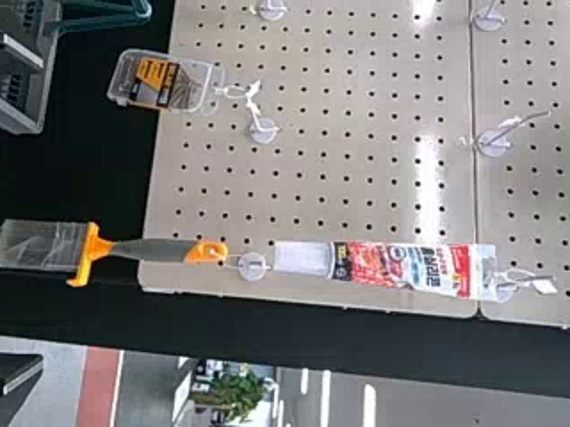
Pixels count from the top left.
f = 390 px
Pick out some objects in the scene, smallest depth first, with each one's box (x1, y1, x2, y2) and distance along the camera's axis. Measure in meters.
silicone sealant tube: [273, 242, 513, 302], 0.366 m
clear plastic box: [107, 50, 224, 114], 0.420 m
white pegboard hook: [493, 269, 558, 302], 0.439 m
white pegboard hook: [224, 253, 273, 281], 0.465 m
white pegboard hook: [474, 110, 550, 157], 0.476 m
white pegboard hook: [216, 80, 280, 144], 0.498 m
white pegboard hook: [470, 0, 506, 32], 0.503 m

